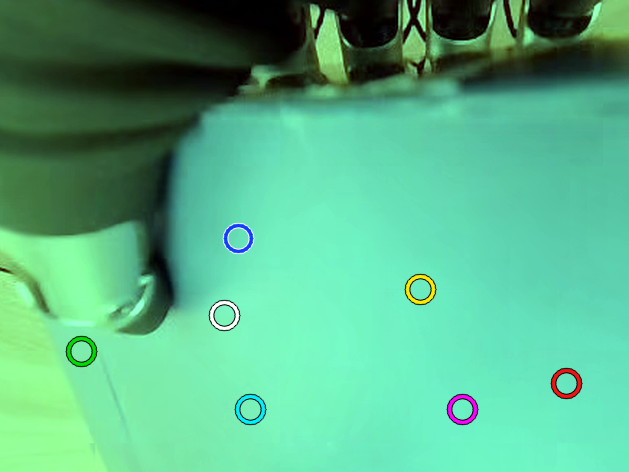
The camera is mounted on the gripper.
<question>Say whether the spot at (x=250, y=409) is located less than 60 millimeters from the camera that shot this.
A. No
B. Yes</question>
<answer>A</answer>
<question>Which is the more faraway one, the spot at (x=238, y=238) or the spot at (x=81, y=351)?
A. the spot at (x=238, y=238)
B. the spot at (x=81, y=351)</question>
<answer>B</answer>
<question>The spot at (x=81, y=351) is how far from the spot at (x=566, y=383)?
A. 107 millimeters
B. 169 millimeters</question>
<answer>B</answer>
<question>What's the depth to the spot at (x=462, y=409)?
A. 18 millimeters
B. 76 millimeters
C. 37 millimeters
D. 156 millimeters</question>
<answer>B</answer>
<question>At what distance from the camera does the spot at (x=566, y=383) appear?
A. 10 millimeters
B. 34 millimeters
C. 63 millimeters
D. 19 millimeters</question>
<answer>C</answer>
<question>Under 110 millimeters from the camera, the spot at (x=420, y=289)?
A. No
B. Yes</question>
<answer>B</answer>
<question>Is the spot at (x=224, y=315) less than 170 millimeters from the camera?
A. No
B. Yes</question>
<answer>B</answer>
